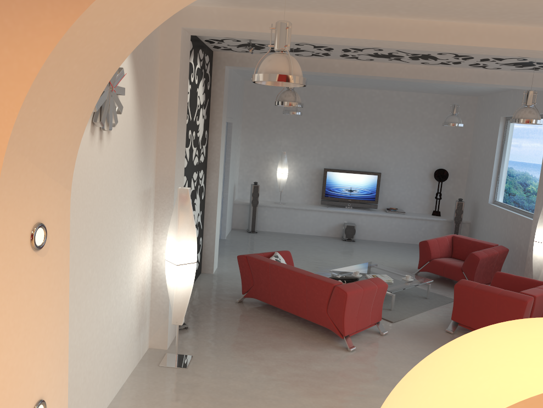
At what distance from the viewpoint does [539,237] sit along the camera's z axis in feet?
23.5

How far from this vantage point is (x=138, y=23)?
1.73 metres

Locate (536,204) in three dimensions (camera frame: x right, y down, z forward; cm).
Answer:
(426, 0, 786)

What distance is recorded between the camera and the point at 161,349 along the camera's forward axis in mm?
5182

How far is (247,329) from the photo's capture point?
588cm

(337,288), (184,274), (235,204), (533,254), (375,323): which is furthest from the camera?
(235,204)

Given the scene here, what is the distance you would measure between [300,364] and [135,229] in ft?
7.24

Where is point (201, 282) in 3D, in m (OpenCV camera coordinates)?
(-1.07, 1.20, 7.48)

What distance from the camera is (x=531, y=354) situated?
1695 millimetres

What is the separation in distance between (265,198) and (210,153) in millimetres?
4525

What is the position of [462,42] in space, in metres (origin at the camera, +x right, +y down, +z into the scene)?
(1.79, -1.51, 4.56)

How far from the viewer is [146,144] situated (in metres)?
4.54

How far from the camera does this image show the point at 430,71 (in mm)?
7294

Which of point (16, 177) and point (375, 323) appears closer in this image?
point (16, 177)

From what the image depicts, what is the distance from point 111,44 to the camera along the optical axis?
1.70 meters

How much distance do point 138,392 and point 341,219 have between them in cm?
775

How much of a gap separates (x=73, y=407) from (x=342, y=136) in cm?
940

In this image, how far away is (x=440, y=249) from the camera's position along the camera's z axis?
862cm

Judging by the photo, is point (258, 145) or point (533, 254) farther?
point (258, 145)

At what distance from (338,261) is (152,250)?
16.5ft

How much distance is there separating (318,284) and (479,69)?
13.7ft

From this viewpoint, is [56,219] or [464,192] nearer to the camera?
[56,219]

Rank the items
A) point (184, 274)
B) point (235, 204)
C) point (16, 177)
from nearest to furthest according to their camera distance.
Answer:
point (16, 177)
point (184, 274)
point (235, 204)
